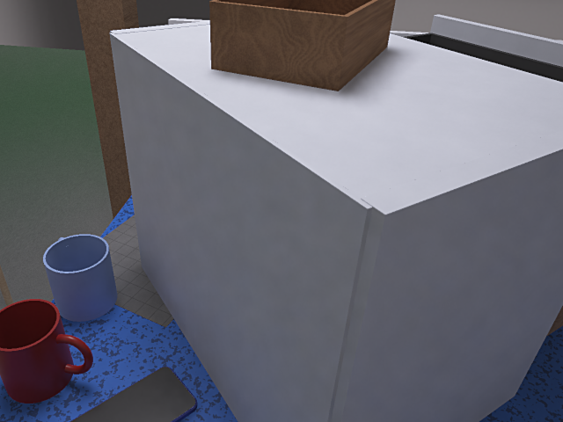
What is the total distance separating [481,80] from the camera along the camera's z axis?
43.7 cm

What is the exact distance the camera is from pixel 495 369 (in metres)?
0.483

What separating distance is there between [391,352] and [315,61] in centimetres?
23.5

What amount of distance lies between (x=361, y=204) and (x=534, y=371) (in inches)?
19.95

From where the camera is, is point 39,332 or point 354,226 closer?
point 354,226

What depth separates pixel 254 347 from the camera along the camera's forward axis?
1.386 feet

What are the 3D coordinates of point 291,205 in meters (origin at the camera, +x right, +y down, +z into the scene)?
(0.006, -0.004, 0.303)

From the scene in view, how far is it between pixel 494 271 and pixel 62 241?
0.543m

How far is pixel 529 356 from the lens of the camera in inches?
20.82

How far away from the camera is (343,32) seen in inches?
14.58

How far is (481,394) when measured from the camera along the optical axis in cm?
49.9

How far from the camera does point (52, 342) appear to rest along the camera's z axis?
502 millimetres

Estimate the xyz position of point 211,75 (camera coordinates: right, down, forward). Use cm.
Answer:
(-6.3, -12.3, 41.9)

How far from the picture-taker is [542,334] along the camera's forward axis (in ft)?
1.686

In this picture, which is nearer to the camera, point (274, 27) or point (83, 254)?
point (274, 27)

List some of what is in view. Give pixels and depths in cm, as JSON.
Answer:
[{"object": "mug", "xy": [39, 360], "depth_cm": 49.4}, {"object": "bin", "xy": [299, 39], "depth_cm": 38.7}]

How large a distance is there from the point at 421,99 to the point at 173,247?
0.322 m
